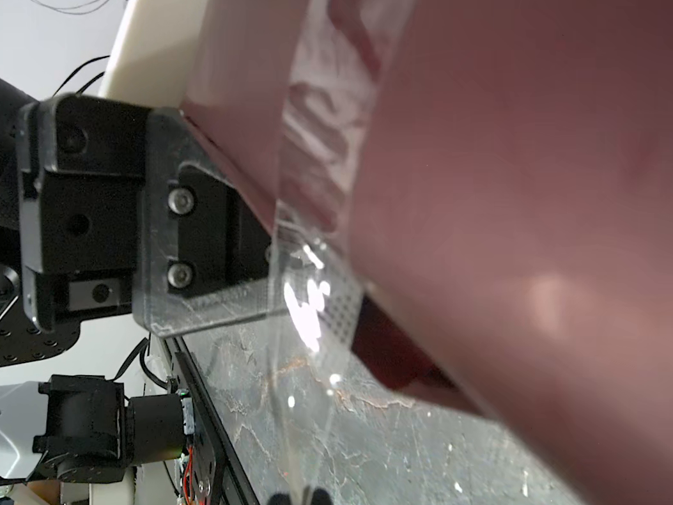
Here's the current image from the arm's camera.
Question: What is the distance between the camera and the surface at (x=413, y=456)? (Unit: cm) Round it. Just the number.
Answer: 18

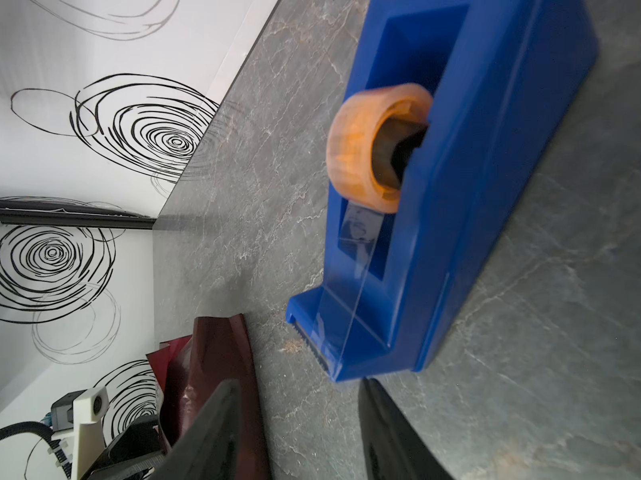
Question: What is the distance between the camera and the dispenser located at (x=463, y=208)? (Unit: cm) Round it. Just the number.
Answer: 10

